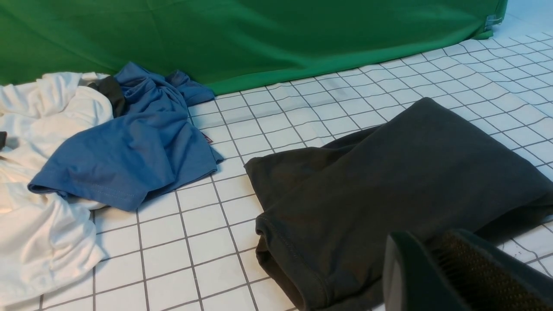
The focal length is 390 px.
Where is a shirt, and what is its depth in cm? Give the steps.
Position in the image: (388, 173)
Edge pixels: (255, 253), (524, 159)
Span in pixels = sqrt((524 - 255)^2 + (253 - 159)^2) = 285 px
Actual span: about 32.3 cm
Distance from the camera = focal length * actual span / span in pixels = 390 * 32.3 / 285 = 44.2 cm
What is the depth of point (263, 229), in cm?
38.8
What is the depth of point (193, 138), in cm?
54.6
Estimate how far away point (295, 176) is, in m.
0.479
